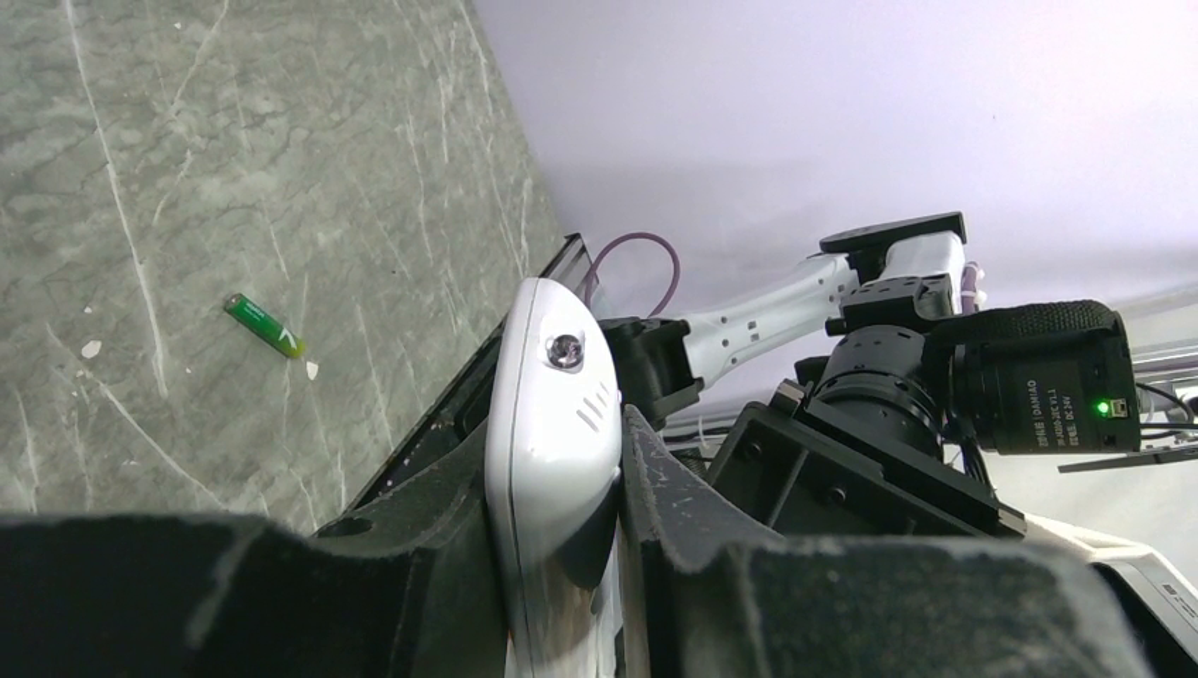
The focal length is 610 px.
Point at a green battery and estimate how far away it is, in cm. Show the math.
Pixel: (243, 310)
Opposite edges: (229, 299), (302, 353)
Apparent size = √((302 - 229)² + (353 - 299)²) = 91 px
Actual size ≈ 4.5 cm
Depth = focal length × actual size / apparent size = 610 × 4.5 / 91 = 30.2 cm
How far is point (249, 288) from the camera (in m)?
0.306
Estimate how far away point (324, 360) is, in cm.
34.1
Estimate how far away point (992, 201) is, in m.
0.666
